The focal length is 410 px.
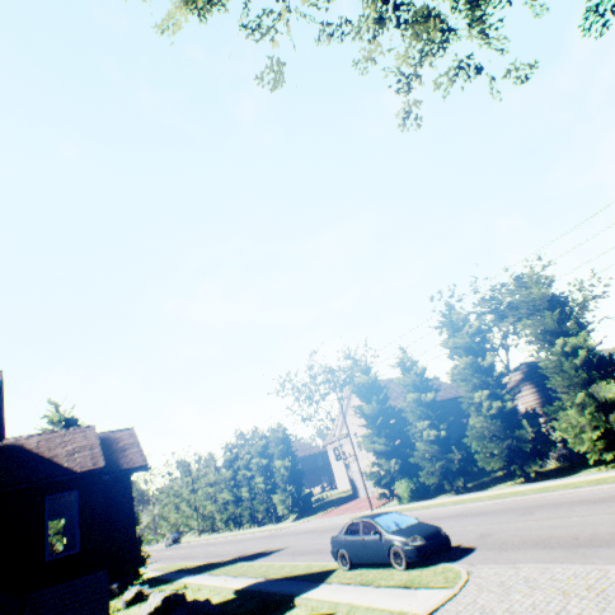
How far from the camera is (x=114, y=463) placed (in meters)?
16.7

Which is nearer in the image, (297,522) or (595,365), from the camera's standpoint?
(595,365)

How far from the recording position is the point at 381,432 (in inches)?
1316

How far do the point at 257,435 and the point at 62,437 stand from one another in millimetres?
37601

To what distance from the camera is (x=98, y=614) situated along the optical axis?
46.2 feet

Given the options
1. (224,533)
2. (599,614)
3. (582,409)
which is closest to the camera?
(599,614)

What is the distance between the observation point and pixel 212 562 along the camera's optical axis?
29901 mm

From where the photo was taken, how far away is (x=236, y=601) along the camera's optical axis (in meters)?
16.6

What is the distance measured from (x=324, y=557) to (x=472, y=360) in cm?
1489

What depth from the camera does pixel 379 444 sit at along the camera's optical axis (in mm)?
33660

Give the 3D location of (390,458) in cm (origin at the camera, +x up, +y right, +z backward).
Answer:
(-1232, 679, -3377)

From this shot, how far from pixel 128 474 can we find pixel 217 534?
53873mm

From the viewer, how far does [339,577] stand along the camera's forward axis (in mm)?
14668

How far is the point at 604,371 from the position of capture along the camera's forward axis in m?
21.7

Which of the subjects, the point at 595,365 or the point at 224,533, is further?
the point at 224,533

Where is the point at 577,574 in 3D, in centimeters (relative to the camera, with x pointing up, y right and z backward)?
(-581, 587, -909)

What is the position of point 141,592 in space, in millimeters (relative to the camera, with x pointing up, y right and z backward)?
(-15938, -9289, -23076)

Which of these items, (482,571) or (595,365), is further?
(595,365)

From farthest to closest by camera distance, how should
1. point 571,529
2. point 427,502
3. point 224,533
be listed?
point 224,533, point 427,502, point 571,529

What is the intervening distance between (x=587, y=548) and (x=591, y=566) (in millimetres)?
1433

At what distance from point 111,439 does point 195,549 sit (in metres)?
36.9

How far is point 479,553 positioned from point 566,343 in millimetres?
13926

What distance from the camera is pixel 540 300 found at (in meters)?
23.0
